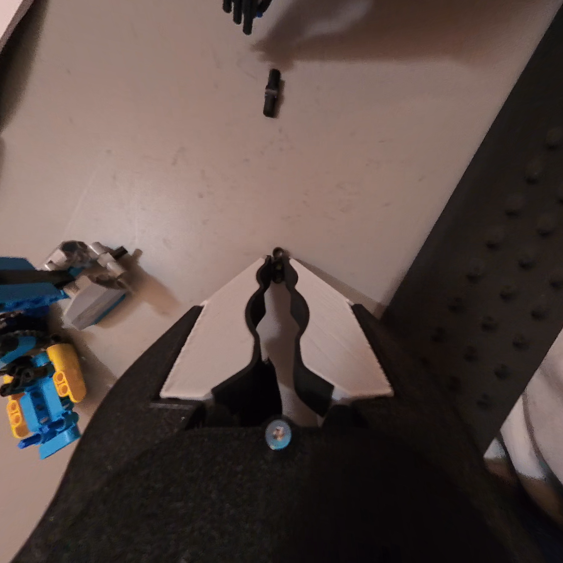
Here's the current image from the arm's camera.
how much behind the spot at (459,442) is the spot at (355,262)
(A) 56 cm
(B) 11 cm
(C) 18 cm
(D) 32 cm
B
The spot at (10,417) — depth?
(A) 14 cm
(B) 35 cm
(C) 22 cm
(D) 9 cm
A
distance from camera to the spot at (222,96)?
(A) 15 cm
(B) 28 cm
A
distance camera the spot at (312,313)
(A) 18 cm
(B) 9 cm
B
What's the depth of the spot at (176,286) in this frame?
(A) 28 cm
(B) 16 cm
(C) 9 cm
B
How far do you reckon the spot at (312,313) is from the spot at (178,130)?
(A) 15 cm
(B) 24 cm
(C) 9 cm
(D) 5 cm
A
